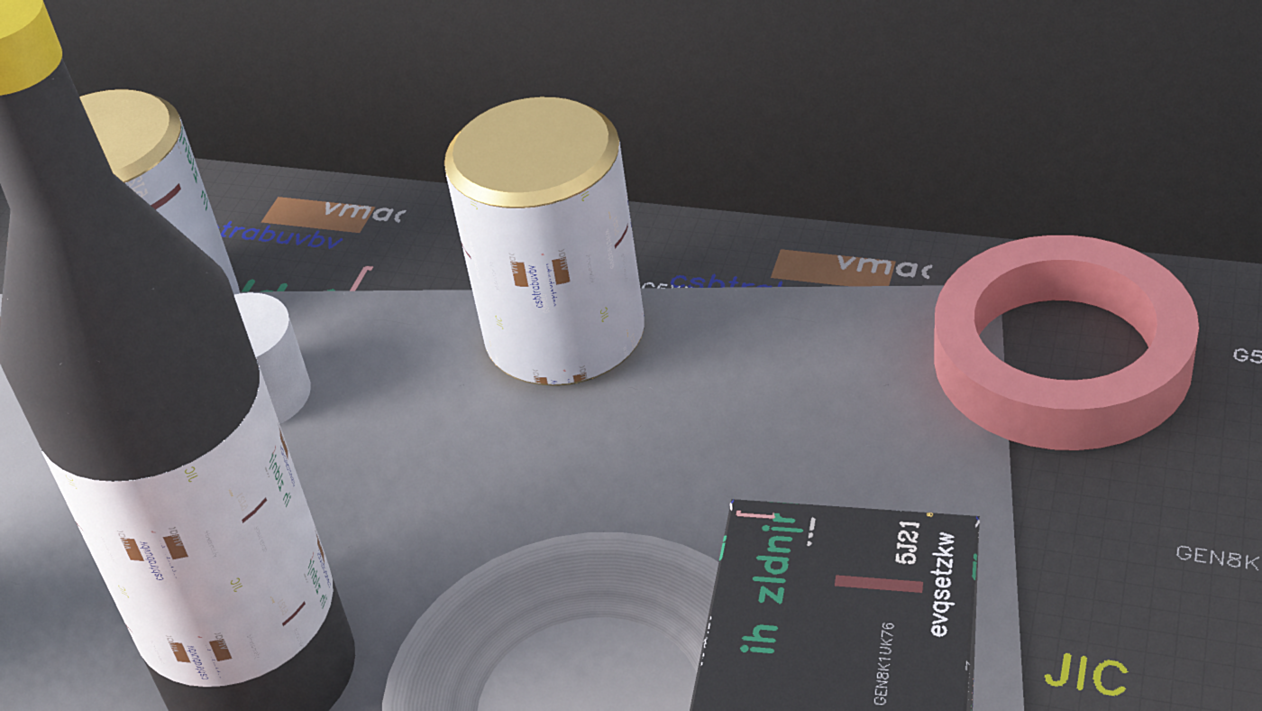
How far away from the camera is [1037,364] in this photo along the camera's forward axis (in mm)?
781

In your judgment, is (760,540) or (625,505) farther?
(625,505)

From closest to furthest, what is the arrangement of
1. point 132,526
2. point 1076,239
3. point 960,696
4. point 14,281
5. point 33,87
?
1. point 960,696
2. point 33,87
3. point 14,281
4. point 132,526
5. point 1076,239

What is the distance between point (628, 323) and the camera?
0.794 meters

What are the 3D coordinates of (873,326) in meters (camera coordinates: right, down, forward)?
(0.110, -0.013, 0.807)

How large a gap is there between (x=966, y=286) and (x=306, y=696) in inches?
13.05

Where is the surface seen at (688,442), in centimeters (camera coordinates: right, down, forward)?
(2.5, 3.7, 76.7)

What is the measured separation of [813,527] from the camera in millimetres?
468

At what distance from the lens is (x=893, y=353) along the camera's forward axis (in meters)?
0.793

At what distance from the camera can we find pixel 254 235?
0.909 metres

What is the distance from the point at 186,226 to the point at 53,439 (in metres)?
0.251

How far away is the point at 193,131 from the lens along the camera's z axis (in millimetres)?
1330

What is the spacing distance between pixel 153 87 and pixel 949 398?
0.759 metres

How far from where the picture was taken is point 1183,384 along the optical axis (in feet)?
2.441

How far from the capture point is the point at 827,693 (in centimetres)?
43.0

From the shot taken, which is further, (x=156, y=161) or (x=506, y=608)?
(x=156, y=161)

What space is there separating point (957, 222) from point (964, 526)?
2.442 ft

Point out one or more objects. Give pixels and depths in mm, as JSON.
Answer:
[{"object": "can", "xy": [547, 239], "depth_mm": 738}]
